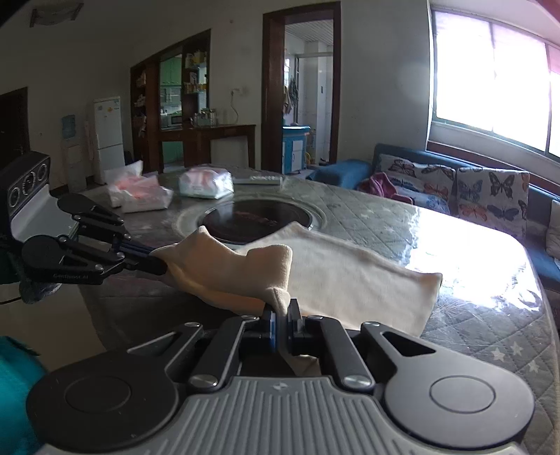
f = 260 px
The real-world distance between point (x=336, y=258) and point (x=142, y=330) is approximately 28.3 centimetres.
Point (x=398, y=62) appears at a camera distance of 157.1 centimetres.
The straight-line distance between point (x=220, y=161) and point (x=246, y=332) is 303.1 centimetres.
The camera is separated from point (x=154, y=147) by 354.3 centimetres.
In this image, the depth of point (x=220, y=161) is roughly 287.6 centimetres.
